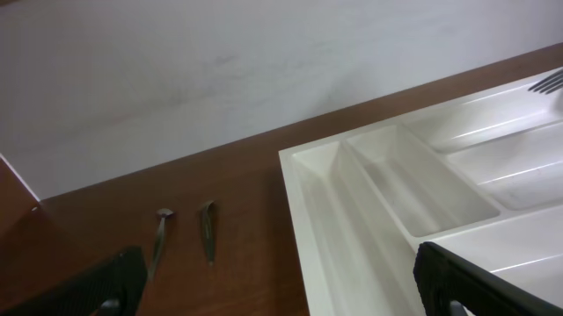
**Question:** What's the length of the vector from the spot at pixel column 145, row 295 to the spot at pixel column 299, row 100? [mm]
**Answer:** 449 mm

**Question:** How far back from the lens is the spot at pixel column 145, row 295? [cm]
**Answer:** 33.6 cm

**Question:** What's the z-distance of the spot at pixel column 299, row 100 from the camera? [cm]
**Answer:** 61.7 cm

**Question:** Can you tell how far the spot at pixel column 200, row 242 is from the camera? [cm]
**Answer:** 39.1 cm

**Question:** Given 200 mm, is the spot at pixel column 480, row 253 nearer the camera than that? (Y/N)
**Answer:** N

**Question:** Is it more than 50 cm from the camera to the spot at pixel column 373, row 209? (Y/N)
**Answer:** N

